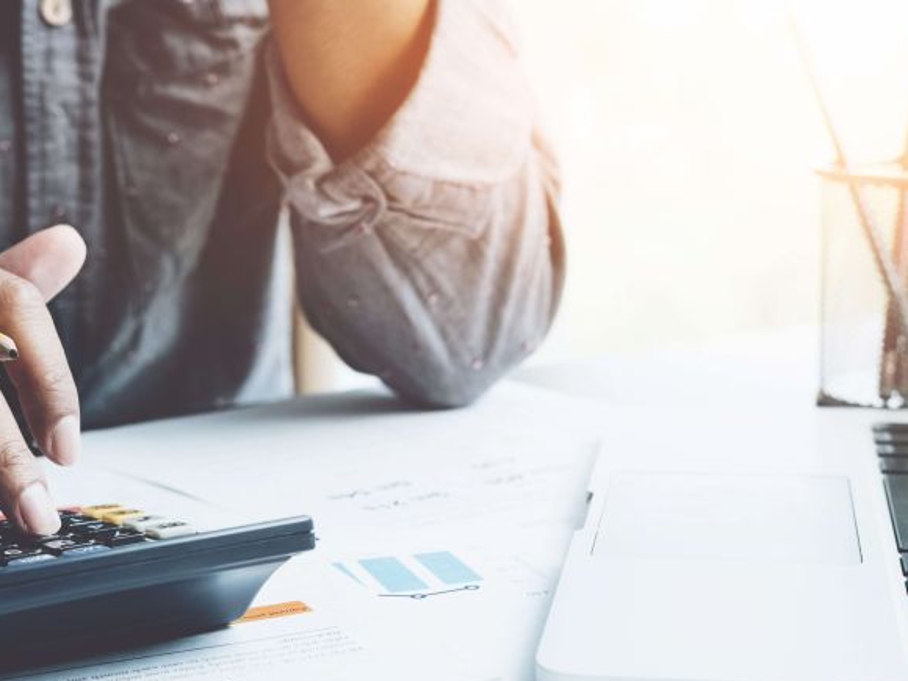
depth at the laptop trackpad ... 74.7cm
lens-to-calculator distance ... 62.7cm
